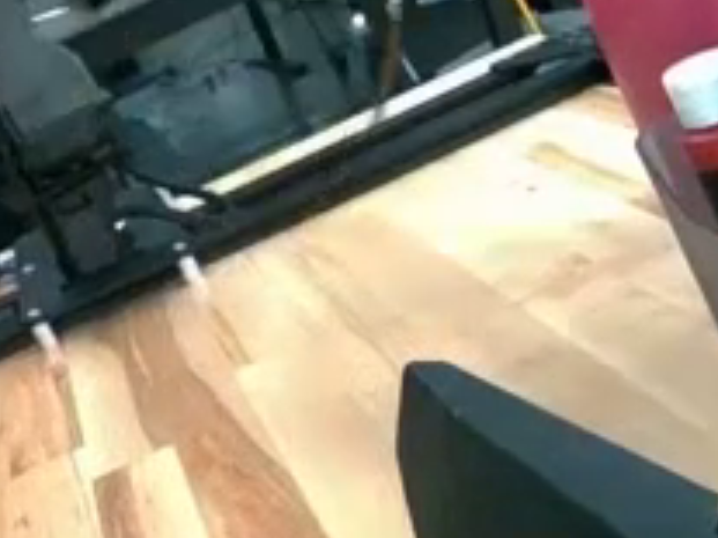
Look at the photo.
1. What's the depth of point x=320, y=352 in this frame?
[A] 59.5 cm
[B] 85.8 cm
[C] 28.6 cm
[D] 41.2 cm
[A] 59.5 cm
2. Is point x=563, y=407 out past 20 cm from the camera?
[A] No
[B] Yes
[B] Yes
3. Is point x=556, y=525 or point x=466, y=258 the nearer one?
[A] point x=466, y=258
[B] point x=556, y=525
[B] point x=556, y=525
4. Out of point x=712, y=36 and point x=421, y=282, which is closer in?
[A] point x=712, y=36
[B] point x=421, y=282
[A] point x=712, y=36
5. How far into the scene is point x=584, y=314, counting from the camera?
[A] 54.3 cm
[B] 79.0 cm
[A] 54.3 cm
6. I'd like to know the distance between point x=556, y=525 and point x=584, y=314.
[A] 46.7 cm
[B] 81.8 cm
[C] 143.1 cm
[A] 46.7 cm
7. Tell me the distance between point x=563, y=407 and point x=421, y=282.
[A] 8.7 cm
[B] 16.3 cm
[B] 16.3 cm
